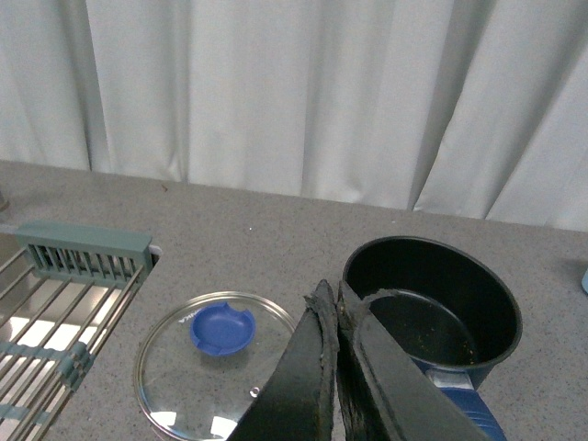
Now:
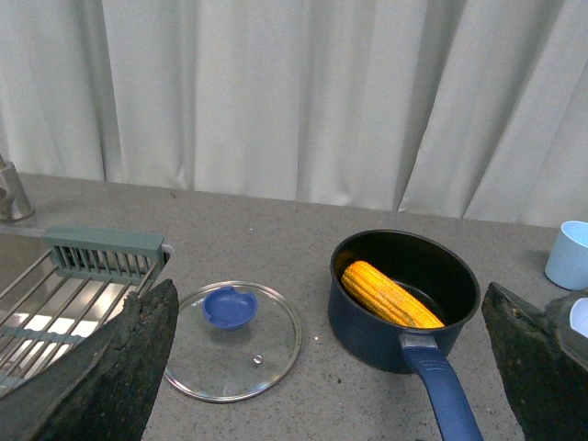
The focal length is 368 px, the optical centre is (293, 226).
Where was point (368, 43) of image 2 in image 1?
[389, 18]
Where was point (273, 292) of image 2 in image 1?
[274, 306]
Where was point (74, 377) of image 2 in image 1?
on the gripper
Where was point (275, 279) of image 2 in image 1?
[276, 289]
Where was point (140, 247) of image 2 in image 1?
[124, 248]
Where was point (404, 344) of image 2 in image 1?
[433, 383]
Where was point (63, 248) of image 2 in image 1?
[39, 247]
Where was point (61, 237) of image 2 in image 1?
[35, 235]
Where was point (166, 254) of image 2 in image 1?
[155, 256]
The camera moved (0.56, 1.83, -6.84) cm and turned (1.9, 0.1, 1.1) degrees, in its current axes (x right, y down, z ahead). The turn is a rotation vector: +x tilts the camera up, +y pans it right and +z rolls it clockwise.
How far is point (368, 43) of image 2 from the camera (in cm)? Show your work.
Match in image 1: (389, 18)
Lens distortion: small
With the camera's turn undone = (389, 18) rotated by (-1.9, -0.1, -1.1) degrees = (383, 32)
Shift in x = 383 − 368 = 15 px
Pixels from centre = 383 − 293 = 90 px
Depth = (focal length × move right − pixels from centre × move ahead) ÷ shift = (368 × 0.56 − 90 × (-6.84)) ÷ 15 = (206.08 − (-615.6)) ÷ 15 = 821.68 ÷ 15 = 54.8 cm
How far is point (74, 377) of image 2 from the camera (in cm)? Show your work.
Match in image 1: it moves with the camera, so can't triangulate
Depth by eye ≈ 6.3 cm
